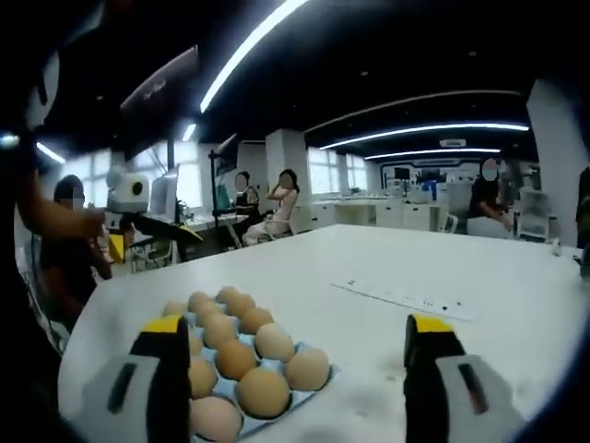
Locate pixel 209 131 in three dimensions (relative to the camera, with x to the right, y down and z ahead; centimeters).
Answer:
(-207.2, -227.6, 385.0)

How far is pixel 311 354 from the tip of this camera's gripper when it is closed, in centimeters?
6.6

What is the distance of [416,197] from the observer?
2261 mm

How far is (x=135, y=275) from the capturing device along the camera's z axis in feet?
1.501

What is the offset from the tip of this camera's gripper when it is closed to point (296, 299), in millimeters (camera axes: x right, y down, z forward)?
(-13, 77, 211)

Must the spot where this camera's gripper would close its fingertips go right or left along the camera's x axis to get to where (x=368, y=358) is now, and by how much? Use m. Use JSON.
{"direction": "right", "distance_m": 0.071}

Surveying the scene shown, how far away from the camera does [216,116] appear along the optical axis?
320.7cm

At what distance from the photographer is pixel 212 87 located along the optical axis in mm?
1893

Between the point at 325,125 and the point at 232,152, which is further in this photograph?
the point at 325,125

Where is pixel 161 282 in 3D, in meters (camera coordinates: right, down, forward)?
(-0.368, 0.150, 0.417)

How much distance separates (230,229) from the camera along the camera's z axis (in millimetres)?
2121

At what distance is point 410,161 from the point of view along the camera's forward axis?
507.4 centimetres

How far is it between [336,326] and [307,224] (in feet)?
11.815

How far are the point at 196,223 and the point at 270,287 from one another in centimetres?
185.3

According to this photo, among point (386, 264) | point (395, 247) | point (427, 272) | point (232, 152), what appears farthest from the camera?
point (232, 152)

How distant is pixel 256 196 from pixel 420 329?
300.9cm

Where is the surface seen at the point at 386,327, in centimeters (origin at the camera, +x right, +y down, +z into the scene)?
(12.6, 14.0, 22.5)

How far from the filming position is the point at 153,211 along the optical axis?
2.402ft

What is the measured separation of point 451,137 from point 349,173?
3491 millimetres

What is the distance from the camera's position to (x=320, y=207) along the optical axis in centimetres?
341.0

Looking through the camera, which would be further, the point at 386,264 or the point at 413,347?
the point at 386,264

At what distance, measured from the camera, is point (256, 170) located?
15.311ft

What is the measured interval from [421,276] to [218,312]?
1.298 ft

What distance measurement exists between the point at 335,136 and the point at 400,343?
5.684 m

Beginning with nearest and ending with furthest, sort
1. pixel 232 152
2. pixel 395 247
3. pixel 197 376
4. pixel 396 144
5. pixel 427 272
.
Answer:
pixel 197 376 < pixel 427 272 < pixel 395 247 < pixel 232 152 < pixel 396 144

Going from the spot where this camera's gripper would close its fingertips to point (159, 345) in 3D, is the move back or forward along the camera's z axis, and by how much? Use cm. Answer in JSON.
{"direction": "back", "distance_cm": 7.0}

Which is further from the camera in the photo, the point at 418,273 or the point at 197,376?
the point at 418,273
